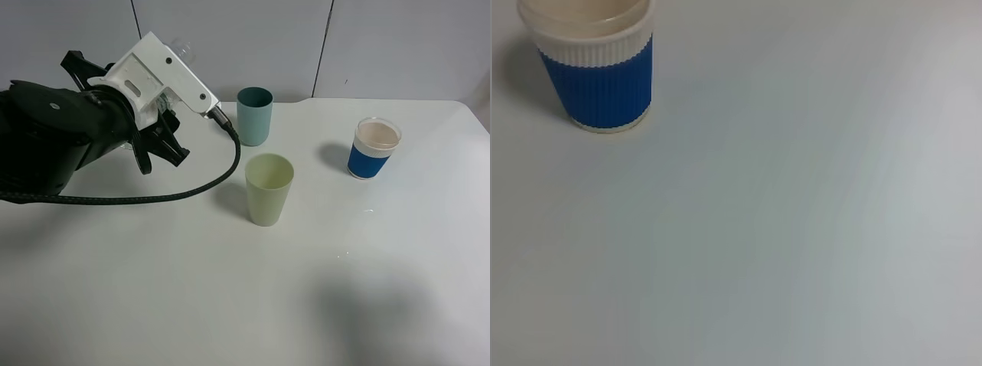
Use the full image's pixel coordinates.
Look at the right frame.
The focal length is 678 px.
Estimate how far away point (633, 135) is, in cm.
46.9
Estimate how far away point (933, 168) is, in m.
0.466
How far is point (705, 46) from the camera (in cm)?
52.4
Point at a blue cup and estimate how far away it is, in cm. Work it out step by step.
Pixel: (594, 53)
Edges: (531, 36), (652, 36)
Size in the image = 652 - 531 = 121 px
True size ~ 7.0 cm
Distance from the camera = focal length * true size / size in the image = 678 * 7.0 / 121 = 39.2 cm
